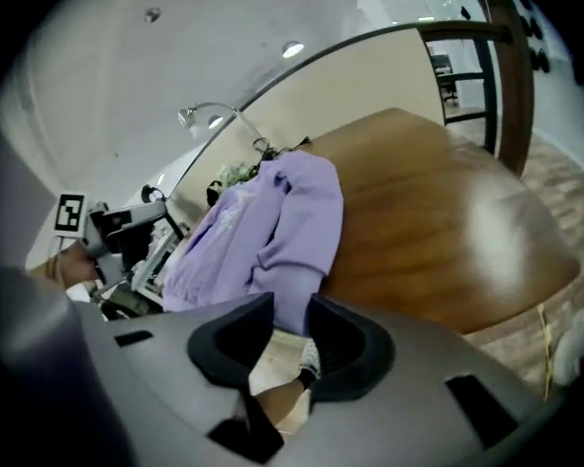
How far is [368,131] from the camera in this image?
0.281m

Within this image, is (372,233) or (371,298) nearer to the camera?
(371,298)

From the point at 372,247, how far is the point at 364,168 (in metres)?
0.141

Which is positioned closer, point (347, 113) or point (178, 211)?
point (347, 113)

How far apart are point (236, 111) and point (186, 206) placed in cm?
104.1

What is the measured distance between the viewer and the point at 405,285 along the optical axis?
0.078 meters

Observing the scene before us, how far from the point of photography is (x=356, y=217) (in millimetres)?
139

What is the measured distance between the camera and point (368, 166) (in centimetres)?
18.6

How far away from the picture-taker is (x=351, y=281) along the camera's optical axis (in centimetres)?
10.2

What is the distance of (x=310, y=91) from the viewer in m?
0.362

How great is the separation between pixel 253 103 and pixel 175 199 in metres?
1.109

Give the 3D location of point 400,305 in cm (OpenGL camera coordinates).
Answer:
(6.8, -4.6, -7.3)

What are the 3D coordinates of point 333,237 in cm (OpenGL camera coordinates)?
(3.9, -0.4, -13.0)

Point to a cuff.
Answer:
(296, 286)

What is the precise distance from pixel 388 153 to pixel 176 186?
132.5 centimetres

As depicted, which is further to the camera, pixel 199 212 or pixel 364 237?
pixel 199 212

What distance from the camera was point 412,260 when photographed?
0.276ft

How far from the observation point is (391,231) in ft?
0.353
